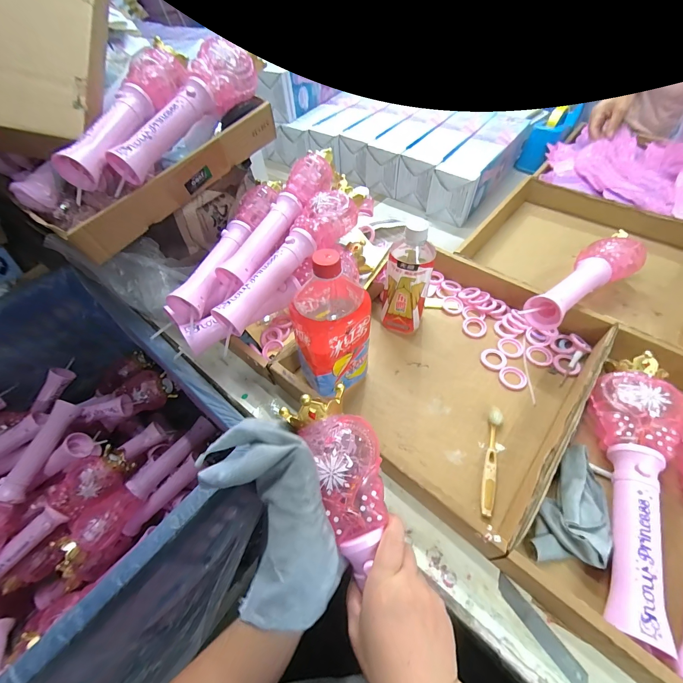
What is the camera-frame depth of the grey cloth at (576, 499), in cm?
36.3
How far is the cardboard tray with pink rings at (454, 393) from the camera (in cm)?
49.6
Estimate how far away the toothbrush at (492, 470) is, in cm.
40.9
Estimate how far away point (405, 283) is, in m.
0.468
